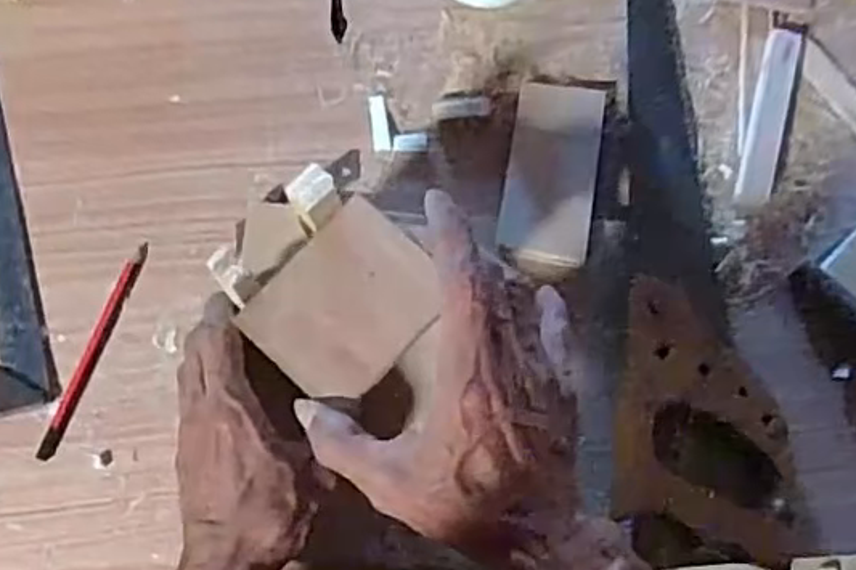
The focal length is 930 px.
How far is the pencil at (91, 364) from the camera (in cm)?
55.2
